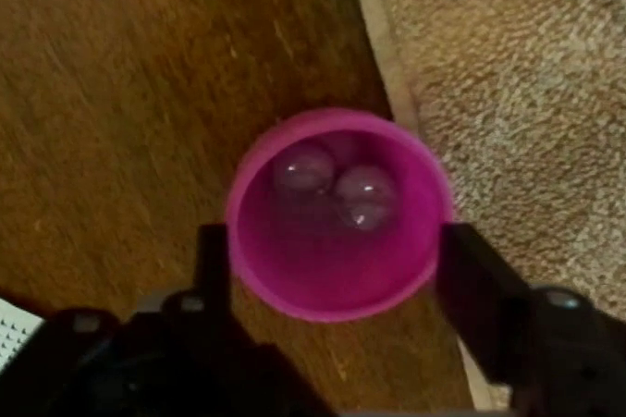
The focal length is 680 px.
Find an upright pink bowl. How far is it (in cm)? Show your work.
Position in the image: (316, 263)
Endpoints: (303, 319), (371, 114)
Size in pixels = √((371 − 303)² + (319 − 114)²) = 216 px
Actual size ≈ 6.2 cm
Depth = focal length × actual size ÷ size in pixels = 680 × 6.2 ÷ 216 = 19.5 cm
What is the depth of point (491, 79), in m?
0.190
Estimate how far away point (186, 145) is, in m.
0.205
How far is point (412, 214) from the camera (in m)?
0.192
